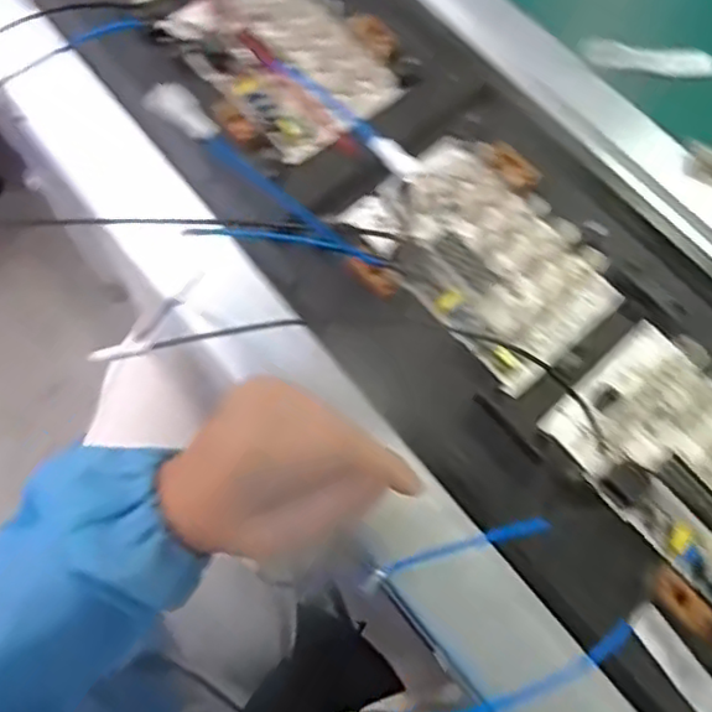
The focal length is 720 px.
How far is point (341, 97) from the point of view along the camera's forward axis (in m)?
0.430

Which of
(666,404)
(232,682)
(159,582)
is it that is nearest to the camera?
(159,582)

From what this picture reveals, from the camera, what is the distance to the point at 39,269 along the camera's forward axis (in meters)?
1.187

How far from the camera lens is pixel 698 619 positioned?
1.128ft

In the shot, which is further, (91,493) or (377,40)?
(377,40)

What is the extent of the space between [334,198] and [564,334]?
0.488ft

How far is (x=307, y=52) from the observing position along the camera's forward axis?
0.430 m

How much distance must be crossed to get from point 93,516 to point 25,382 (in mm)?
992

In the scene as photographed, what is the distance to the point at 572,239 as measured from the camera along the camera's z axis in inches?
15.64

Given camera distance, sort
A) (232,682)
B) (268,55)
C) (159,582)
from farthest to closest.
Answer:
(232,682) → (268,55) → (159,582)

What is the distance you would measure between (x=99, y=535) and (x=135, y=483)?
2.6cm

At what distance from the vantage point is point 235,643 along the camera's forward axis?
52.7cm

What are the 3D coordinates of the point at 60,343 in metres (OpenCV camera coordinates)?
(-0.503, -0.026, 1.218)

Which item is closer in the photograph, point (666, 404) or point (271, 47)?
point (666, 404)

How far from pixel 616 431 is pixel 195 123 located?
0.855 feet

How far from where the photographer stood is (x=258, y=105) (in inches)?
16.38

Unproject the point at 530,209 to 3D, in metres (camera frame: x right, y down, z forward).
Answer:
(0.099, -0.084, 0.400)

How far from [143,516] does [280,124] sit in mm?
231

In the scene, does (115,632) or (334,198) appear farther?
(334,198)

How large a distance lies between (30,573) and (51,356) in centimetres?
97.0

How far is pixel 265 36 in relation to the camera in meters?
0.427

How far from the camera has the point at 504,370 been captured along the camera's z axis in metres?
0.381

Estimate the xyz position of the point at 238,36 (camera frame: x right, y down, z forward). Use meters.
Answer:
(-0.073, -0.199, 0.423)
